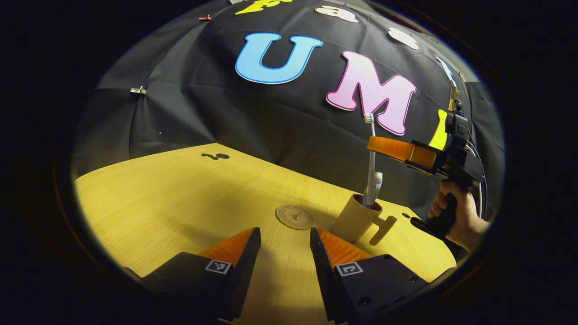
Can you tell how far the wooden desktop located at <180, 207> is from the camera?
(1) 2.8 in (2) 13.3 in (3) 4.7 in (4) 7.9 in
(4) 7.9 in
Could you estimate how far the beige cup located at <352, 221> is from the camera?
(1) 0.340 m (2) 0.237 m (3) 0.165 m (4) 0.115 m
(2) 0.237 m
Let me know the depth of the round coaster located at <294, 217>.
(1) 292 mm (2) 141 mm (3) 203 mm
(1) 292 mm
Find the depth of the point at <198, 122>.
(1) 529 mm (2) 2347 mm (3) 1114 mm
(1) 529 mm
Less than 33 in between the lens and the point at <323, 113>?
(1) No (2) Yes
(2) Yes
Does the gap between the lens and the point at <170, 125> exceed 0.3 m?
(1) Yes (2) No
(1) Yes
